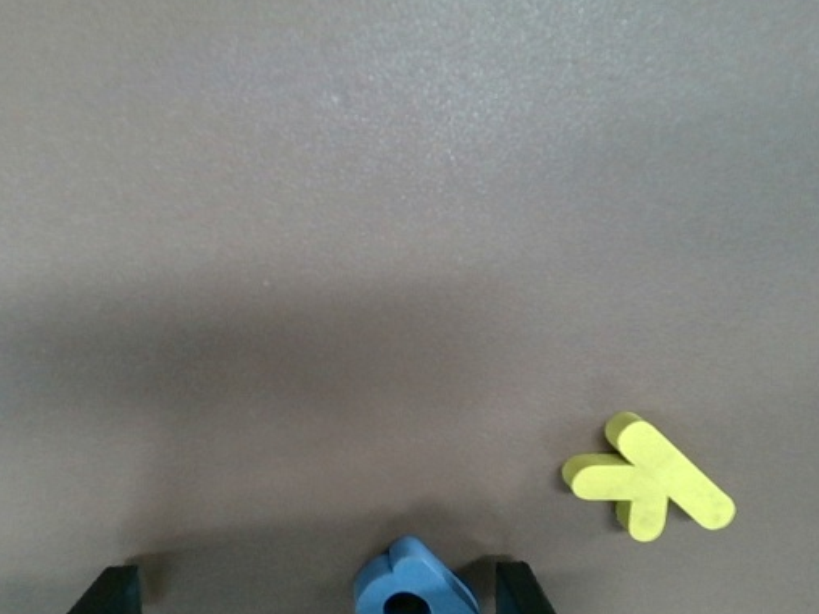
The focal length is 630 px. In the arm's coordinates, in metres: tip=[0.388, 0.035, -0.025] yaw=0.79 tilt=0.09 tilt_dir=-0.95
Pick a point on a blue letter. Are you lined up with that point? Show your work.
Blue letter: pixel (417, 609)
Going straight down, the gripper lands at: (317, 577)
Error right in the picture ≈ 0.025 m
Error up in the picture ≈ 0.003 m
Picture right, in the arm's axes = (cos(yaw), sin(yaw)) = (cos(0.79), sin(0.79)) = (0.704, 0.710)
Picture up, in the arm's axes = (-sin(yaw), cos(yaw)) = (-0.710, 0.704)
Move = error right × picture right + error up × picture up = 0.025 × (0.704, 0.710) + 0.003 × (-0.710, 0.704) = (0.015, 0.020) m
Target = tip + move = (0.388, 0.035) + (0.015, 0.020) = (0.403, 0.055) m
Distance to move = √(0.015² + 0.020²) = 0.025 m
Lined up (within 0.02 m)? 0.025 ≥ 0.02, so no
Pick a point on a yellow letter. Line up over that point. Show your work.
Yellow letter: pixel (650, 477)
Going straight down, the gripper lands at: (317, 577)
Error right in the picture ≈ 0.074 m
Error up in the picture ≈ 0.036 m
Picture right, in the arm's axes = (cos(yaw), sin(yaw)) = (cos(0.79), sin(0.79)) = (0.704, 0.710)
Picture up, in the arm's axes = (-sin(yaw), cos(yaw)) = (-0.710, 0.704)
Move = error right × picture right + error up × picture up = 0.074 × (0.704, 0.710) + 0.036 × (-0.710, 0.704) = (0.027, 0.078) m
Target = tip + move = (0.388, 0.035) + (0.027, 0.078) = (0.415, 0.113) m
Distance to move = √(0.027² + 0.078²) = 0.083 m
Lined up before the move (within 0.02 m)? 0.083 ≥ 0.02, so no
